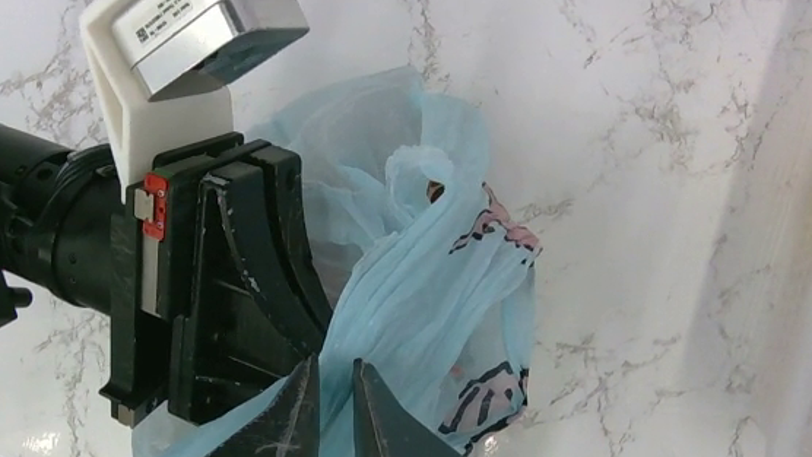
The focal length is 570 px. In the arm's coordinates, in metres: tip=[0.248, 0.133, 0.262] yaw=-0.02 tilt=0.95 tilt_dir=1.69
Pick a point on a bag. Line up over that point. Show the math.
Bag: at (424, 262)
Spot straight below the gripper: (336, 375)
Gap right in the picture ≈ 0.022 m
Gap up in the picture ≈ 0.030 m
Picture right, in the arm's axes = (cos(yaw), sin(yaw)) = (cos(-0.02), sin(-0.02)) = (1.000, -0.020)
Picture up, in the arm's axes = (-sin(yaw), cos(yaw)) = (0.020, 1.000)
Move = gap right × picture right + gap up × picture up = 0.022 × (1.000, -0.020) + 0.030 × (0.020, 1.000) = (0.023, 0.030) m
Goal = tip + move = (0.248, 0.133) + (0.023, 0.030) = (0.271, 0.163) m
Distance to move = √(0.023² + 0.030²) = 0.038 m
Lined up before the move (within 0.02 m)? 0.038 ≥ 0.02, so no
